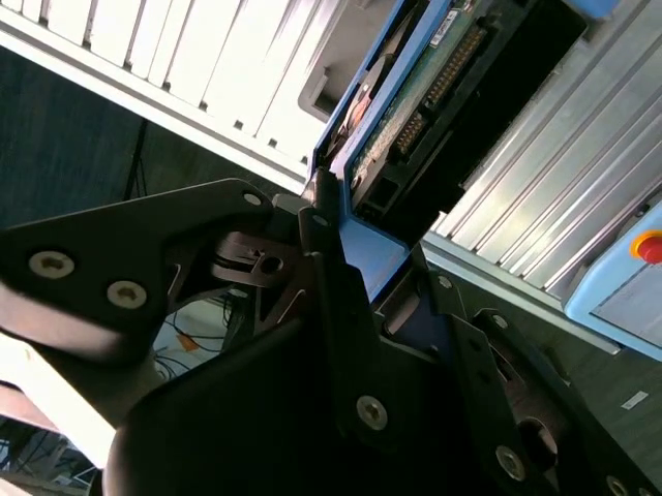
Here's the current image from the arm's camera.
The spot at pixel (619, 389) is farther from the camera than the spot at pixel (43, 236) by 1794 mm.
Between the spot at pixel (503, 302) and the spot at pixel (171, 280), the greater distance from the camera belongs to the spot at pixel (503, 302).
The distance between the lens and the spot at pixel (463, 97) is 118 mm.
